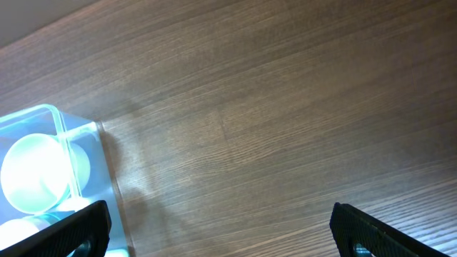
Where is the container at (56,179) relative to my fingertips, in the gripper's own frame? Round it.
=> Shift 0.29 meters left, 0.17 meters down and 0.24 meters forward.
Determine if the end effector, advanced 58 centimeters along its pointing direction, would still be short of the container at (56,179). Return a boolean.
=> false
